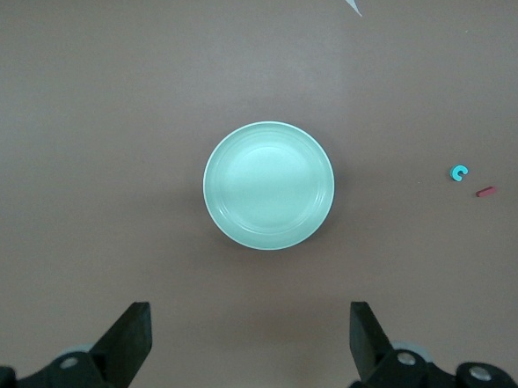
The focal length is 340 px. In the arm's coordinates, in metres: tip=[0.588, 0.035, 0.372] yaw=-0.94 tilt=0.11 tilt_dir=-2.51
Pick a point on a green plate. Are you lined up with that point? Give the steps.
Green plate: at (268, 179)
Where the gripper would land: (266, 173)
Offset right in the image ≈ 0.004 m
Offset up in the image ≈ -0.009 m
Image right, in the arm's axes = (cos(yaw), sin(yaw)) = (cos(-0.94), sin(-0.94)) = (0.590, -0.808)
Image up, in the arm's axes = (-sin(yaw), cos(yaw)) = (0.808, 0.590)
Move = offset right × image right + offset up × image up = 0.004 × (0.590, -0.808) + (-0.009) × (0.808, 0.590) = (-0.005, -0.009) m
Goal = tip + move = (0.588, 0.035) + (-0.005, -0.009) = (0.583, 0.026) m
Distance to move = √((-0.005)² + (-0.009)²) = 0.010 m
Lined up (within 0.02 m)? 0.010 < 0.02, so yes
